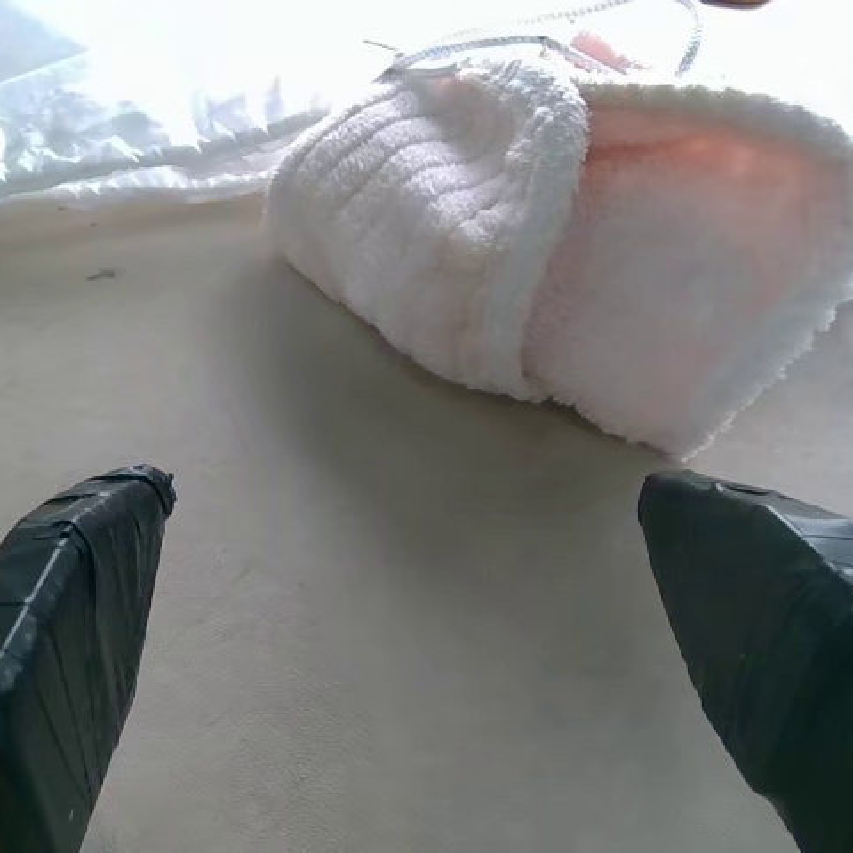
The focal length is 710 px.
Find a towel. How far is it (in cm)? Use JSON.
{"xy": [613, 247], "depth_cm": 13.6}
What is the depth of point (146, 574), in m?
0.092
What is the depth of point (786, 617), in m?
0.067
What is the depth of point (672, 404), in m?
0.136
